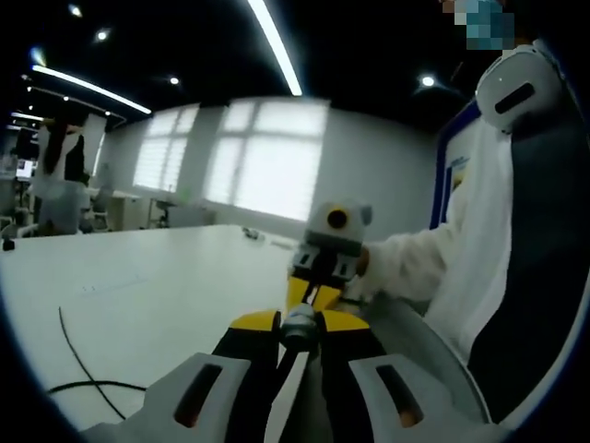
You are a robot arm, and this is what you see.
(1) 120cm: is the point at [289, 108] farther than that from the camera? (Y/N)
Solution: Y.
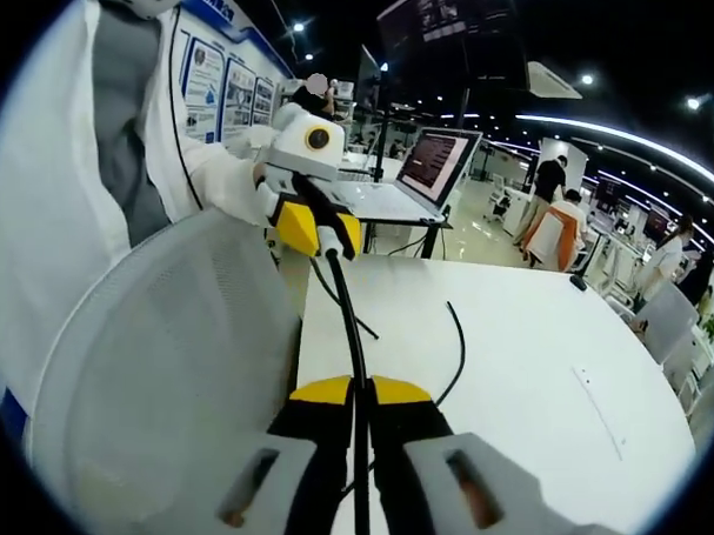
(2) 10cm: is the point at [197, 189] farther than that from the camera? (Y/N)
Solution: Y.
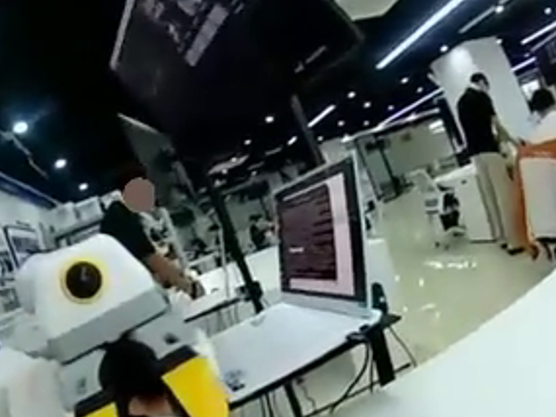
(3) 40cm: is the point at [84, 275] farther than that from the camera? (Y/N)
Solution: N.
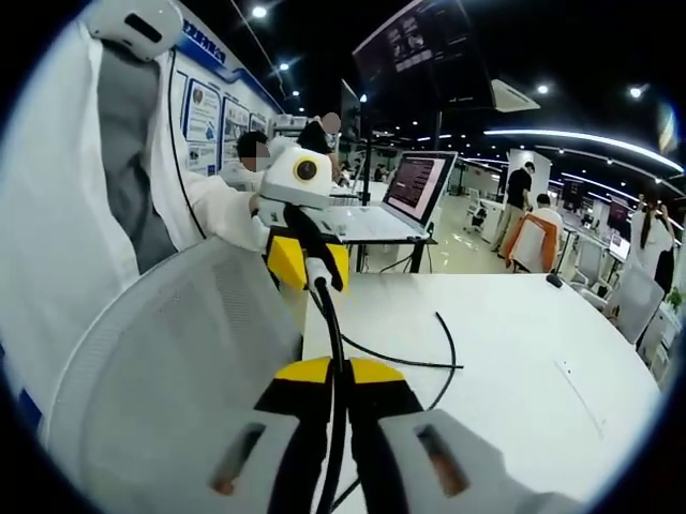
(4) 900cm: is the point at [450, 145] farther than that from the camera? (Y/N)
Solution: N.
